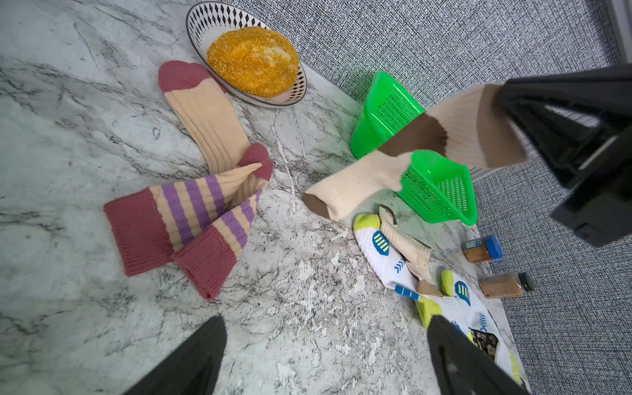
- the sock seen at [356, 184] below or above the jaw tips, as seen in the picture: above
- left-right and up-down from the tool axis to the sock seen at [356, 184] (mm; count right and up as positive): (+45, -28)
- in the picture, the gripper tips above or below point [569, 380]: above
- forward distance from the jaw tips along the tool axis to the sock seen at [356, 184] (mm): 212
